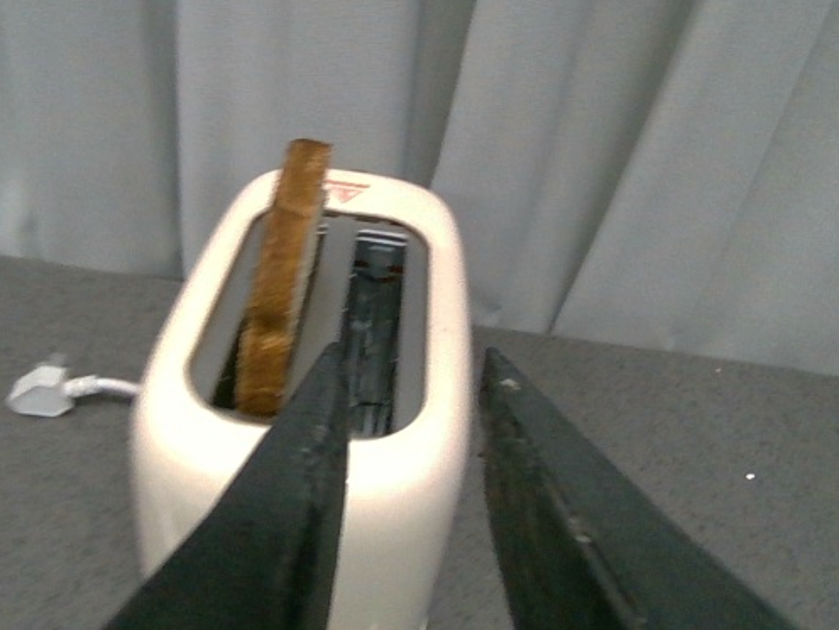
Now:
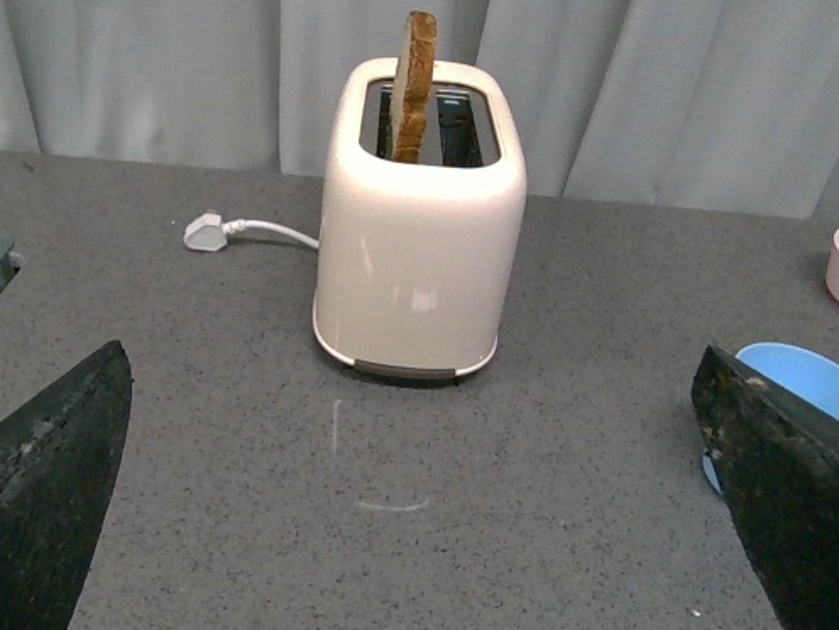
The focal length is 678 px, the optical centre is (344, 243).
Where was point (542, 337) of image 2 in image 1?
[500, 604]
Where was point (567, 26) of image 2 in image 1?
[566, 122]
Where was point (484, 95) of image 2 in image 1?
[427, 246]
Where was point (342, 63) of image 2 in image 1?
[259, 150]
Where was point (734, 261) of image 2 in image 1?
[782, 456]
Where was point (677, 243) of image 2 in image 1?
[703, 419]
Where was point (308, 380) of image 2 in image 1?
out of view
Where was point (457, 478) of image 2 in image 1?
out of view
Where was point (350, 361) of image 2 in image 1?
out of view
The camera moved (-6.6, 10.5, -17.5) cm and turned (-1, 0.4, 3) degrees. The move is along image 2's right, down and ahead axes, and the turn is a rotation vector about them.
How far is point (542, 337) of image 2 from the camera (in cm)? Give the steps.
Match in image 1: (500, 604)
Lens distortion: small
With the camera's turn undone = (500, 604) rotated by (1, -0.4, -3) degrees = (512, 580)
Disparity in y = 580 - 337 = 243 px
Pixels from centre = 580 - 243 = 337 px
Depth = (focal length * move down - pixels from centre * move ahead) / disparity = (678 * 10.5 - 337 * (-17.5)) / 243 = (7119 - (-5897.5)) / 243 = 13016.5 / 243 = 53.6 cm
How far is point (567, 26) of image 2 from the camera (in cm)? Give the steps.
Match in image 1: (566, 122)
Lens distortion: small
With the camera's turn undone = (566, 122) rotated by (1, -0.4, -3) degrees = (555, 99)
Disparity in y = 99 - 26 = 73 px
Pixels from centre = 99 - 243 = -144 px
Depth = (focal length * move down - pixels from centre * move ahead) / disparity = (678 * 10.5 - (-144) * (-17.5)) / 73 = (7119 - 2520) / 73 = 4599 / 73 = 63.0 cm
